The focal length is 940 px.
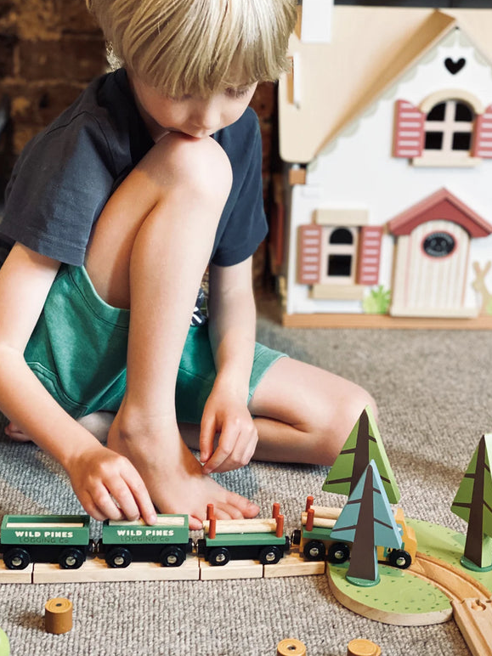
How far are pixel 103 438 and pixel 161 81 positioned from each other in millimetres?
420

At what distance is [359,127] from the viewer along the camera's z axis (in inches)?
53.8

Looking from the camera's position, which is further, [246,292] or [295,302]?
[295,302]

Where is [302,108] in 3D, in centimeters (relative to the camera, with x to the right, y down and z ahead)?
(8, -32, 138)

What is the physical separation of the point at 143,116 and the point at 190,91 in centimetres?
16

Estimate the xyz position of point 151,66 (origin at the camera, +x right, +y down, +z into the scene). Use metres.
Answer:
(-0.08, -0.21, 0.77)

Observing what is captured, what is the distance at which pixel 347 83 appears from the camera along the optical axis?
1398mm

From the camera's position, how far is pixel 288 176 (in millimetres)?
1402

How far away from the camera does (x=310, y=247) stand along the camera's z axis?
1.41 meters

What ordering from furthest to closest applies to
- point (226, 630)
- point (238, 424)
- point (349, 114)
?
point (349, 114) → point (238, 424) → point (226, 630)

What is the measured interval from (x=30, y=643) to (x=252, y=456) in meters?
0.37

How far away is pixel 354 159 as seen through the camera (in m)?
1.38

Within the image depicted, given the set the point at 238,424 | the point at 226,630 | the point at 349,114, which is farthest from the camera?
the point at 349,114

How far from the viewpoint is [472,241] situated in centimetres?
143

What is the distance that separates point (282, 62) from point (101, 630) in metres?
0.50

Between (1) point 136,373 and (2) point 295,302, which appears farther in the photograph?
(2) point 295,302

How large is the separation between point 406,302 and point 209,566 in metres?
0.73

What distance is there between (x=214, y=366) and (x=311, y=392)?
111mm

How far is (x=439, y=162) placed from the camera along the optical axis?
4.54 feet

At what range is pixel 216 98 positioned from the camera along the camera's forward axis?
797 mm

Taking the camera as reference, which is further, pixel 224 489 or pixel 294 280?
pixel 294 280

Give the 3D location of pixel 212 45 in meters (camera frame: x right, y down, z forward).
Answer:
(-0.03, -0.22, 0.75)

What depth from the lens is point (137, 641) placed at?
75cm
